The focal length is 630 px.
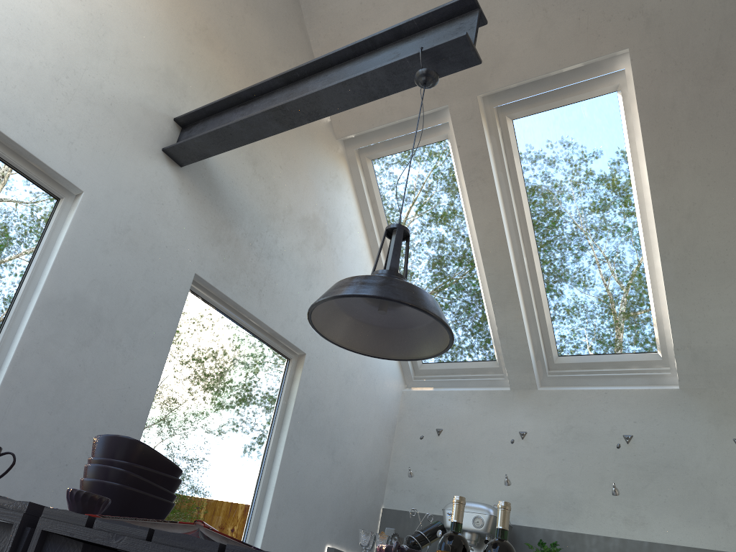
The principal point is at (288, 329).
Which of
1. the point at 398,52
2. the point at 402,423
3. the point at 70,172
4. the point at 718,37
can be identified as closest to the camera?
the point at 398,52

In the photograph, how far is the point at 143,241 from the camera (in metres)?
2.95

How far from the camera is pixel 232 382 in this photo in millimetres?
3440

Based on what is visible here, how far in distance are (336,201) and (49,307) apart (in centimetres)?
227

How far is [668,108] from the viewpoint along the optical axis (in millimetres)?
3162

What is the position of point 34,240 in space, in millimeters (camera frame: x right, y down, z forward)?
(-1062, -372, 2623)

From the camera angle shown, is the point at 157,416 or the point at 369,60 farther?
the point at 157,416

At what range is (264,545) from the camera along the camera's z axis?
343 centimetres

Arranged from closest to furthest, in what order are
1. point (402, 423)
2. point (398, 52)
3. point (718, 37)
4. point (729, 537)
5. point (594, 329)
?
1. point (398, 52)
2. point (718, 37)
3. point (729, 537)
4. point (594, 329)
5. point (402, 423)

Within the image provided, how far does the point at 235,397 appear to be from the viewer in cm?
345

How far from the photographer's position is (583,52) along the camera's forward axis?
3.28 metres

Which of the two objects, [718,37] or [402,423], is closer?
[718,37]

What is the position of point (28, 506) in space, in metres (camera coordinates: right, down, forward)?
(-0.36, 0.24, 0.87)

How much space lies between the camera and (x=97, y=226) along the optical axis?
9.05ft

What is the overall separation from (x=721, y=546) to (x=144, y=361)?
3.00 meters

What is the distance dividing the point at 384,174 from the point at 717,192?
196 centimetres

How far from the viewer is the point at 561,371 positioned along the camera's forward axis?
409 centimetres

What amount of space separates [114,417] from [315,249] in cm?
181

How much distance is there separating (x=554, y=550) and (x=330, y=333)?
230cm

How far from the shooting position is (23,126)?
8.27 ft

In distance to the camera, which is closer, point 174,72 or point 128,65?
point 128,65

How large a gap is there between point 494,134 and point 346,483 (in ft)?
7.74

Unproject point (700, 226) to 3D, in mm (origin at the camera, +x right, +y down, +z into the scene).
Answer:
(2137, -535, 3268)
